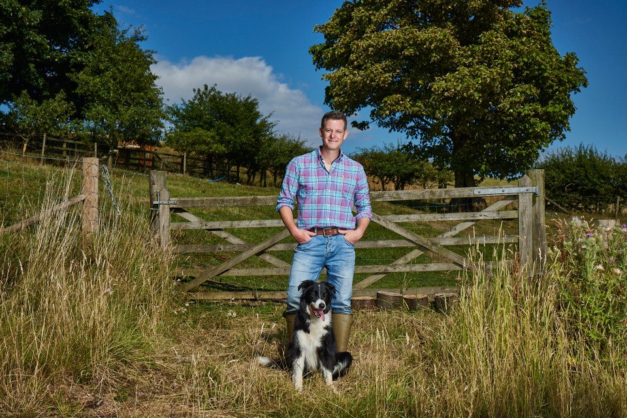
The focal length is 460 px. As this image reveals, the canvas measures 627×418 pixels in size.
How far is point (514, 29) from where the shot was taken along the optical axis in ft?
63.0

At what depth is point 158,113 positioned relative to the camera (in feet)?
85.7

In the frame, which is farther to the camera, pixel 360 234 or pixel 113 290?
pixel 113 290

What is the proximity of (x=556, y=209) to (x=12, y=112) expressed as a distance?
30023 mm

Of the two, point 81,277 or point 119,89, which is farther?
point 119,89

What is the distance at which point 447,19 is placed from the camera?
2019cm

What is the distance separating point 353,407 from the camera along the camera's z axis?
3240mm

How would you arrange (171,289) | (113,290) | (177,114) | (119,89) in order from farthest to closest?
(177,114) → (119,89) → (171,289) → (113,290)

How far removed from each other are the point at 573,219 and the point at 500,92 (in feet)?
51.6

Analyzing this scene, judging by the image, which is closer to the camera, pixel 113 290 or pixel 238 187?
pixel 113 290

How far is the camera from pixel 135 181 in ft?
69.9

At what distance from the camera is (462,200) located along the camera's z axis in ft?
76.0

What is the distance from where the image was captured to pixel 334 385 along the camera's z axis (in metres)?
3.64

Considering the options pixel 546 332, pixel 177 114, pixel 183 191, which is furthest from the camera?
pixel 177 114

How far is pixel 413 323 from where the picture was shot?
535 cm

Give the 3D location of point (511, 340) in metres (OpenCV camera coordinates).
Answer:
(1.57, 1.04, 3.61)

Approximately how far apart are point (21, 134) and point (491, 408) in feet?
88.2

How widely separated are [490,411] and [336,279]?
5.00 ft

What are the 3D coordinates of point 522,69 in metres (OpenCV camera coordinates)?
(8.81, -5.88, 19.23)

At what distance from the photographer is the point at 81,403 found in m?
3.41

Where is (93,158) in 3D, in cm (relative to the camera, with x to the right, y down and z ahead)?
(-302, -69, 624)

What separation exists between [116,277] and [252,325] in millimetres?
1677

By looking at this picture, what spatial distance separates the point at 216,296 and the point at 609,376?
5015mm
